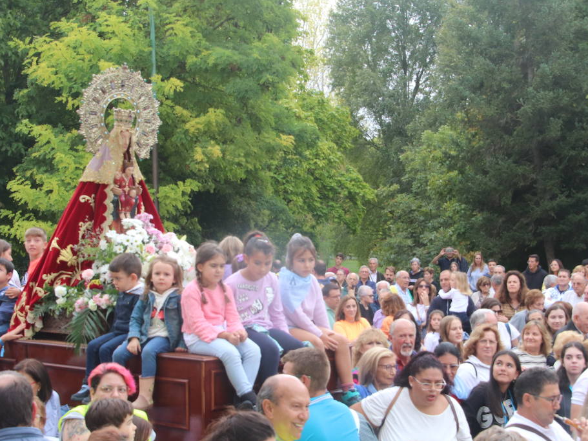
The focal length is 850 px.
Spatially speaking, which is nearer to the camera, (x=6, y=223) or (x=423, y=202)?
(x=6, y=223)

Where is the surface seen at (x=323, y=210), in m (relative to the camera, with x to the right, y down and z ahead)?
(1.10, -0.36, 32.13)

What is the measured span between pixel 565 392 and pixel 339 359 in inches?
78.4

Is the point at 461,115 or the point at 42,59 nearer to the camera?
the point at 42,59

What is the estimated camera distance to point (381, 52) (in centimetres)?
4359

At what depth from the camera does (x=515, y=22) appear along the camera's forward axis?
92.3ft

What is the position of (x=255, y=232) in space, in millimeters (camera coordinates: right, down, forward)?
(-359, 109, 8009)

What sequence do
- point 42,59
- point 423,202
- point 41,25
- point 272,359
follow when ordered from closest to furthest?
point 272,359, point 42,59, point 41,25, point 423,202

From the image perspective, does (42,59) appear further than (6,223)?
No

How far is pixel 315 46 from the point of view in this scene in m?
44.8

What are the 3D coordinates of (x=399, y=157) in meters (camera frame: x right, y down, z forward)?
(4.99, -3.00, 41.10)

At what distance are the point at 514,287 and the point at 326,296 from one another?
3287 mm

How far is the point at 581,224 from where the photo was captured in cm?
2646

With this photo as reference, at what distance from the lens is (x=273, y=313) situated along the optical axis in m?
7.62

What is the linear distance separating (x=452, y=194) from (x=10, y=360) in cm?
2527

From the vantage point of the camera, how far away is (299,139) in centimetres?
2501

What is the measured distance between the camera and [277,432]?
15.1 ft

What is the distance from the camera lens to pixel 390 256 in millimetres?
35654

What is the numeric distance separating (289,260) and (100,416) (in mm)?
3267

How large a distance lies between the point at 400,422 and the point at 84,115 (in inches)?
185

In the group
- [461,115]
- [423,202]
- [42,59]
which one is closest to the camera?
[42,59]

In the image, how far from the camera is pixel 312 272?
795 cm

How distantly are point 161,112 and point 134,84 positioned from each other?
10591 mm
